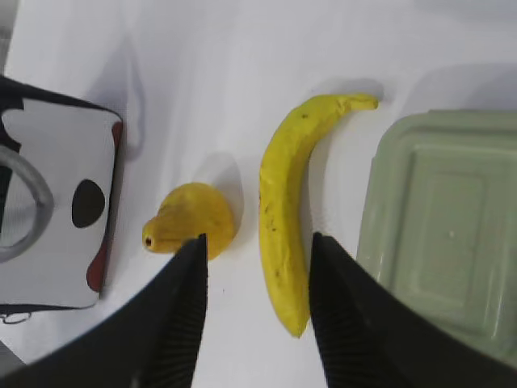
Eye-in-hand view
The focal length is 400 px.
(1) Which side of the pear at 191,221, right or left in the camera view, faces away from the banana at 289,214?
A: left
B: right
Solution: A
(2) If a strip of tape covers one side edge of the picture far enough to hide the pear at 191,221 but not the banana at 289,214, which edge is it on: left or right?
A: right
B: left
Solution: B
